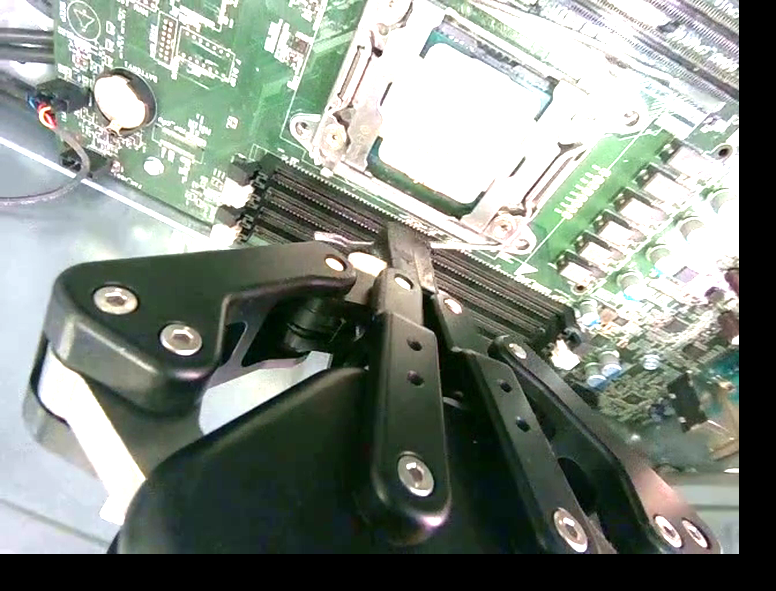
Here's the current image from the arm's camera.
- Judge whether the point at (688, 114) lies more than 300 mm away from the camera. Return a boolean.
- False
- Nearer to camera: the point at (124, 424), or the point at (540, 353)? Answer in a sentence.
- Of the two, the point at (124, 424) and the point at (540, 353), the one nearest the camera is the point at (124, 424).
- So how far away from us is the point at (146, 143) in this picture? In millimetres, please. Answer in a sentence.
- In camera coordinates, the point at (146, 143) has a depth of 187 mm.
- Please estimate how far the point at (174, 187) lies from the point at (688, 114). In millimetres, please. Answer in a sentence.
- From the point at (174, 187) to the point at (688, 114) it is 193 mm.
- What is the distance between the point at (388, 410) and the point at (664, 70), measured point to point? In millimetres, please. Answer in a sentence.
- The distance from the point at (388, 410) to the point at (664, 70) is 133 mm.
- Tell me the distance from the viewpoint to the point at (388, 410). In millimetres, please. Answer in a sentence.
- The camera is separated from the point at (388, 410) by 73 mm.
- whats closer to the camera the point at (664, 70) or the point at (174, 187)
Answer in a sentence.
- Of the point at (174, 187) and the point at (664, 70), the one nearer the lens is the point at (664, 70).
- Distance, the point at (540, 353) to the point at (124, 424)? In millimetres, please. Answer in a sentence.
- The distance from the point at (540, 353) to the point at (124, 424) is 172 mm.
